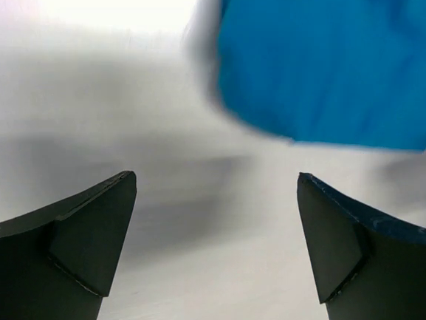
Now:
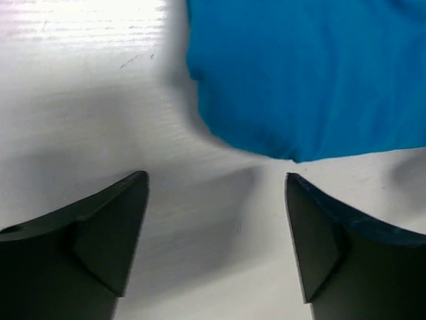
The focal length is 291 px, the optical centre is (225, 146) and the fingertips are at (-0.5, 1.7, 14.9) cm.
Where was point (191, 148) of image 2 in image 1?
[200, 121]
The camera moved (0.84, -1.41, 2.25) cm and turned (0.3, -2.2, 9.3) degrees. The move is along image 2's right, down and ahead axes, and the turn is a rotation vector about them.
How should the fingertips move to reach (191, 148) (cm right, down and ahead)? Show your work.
Match in image 1: (200, 121)
Lens distortion: small
With the camera's turn undone = (200, 121) rotated by (-0.3, 2.2, -9.3) degrees = (208, 126)
Parallax in y = 126 - 148 = -22 px
Pixels from centre = 126 - 146 = -20 px
Depth = (focal length * move down - pixels from centre * move ahead) / parallax = (291 * (-1.41) - (-20) * 2.25) / (-22) = (-410.31 - (-45)) / (-22) = -365.31 / (-22) = 16.6 cm
Right of the camera = (x - centre x) * depth / focal length = (191 - 225) * 16.6 / 291 = -1.9 cm
Down from the camera = (y - centre y) * depth / focal length = (148 - 146) * 16.6 / 291 = 0.1 cm
Offset = (right, down, depth) - fingertips = (-1.9, 0.1, 16.6) - (-0.5, 1.7, 14.9) = (-1.4, -1.6, 1.7) cm
Would closing now pinch that exact spot? no
